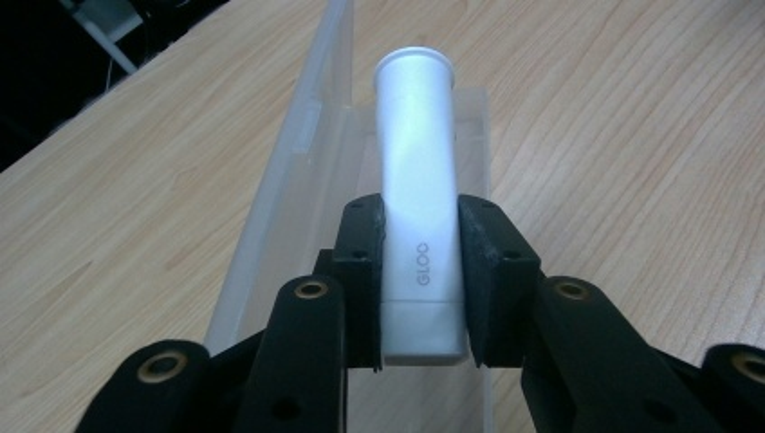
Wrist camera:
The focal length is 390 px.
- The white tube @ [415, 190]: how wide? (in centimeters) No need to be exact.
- about 2 cm
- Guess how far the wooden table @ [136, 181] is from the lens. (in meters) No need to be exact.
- about 0.27 m
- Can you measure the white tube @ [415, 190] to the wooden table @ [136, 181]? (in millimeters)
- about 248 mm
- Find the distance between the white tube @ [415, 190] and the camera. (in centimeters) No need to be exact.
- about 10 cm
